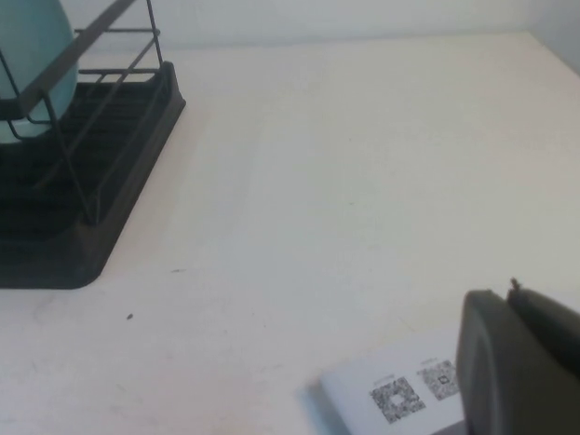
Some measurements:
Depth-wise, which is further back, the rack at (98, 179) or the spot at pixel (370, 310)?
the rack at (98, 179)
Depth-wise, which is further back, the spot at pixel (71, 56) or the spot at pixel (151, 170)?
the spot at pixel (151, 170)
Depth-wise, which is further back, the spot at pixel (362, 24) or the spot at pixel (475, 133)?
the spot at pixel (362, 24)
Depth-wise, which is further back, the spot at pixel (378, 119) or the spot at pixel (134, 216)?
the spot at pixel (378, 119)
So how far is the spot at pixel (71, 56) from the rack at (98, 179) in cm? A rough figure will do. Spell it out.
eight centimetres
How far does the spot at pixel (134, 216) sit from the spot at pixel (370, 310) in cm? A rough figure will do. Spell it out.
twenty centimetres
